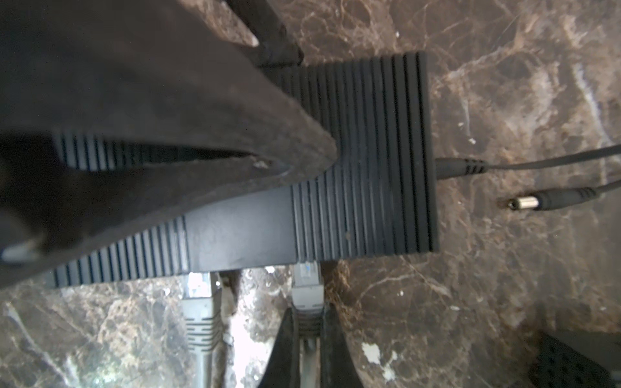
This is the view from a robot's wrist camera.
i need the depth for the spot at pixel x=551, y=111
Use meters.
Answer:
~0.102 meters
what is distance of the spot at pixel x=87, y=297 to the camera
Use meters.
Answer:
~0.104 meters
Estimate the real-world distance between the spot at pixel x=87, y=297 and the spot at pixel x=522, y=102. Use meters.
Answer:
~0.224 meters
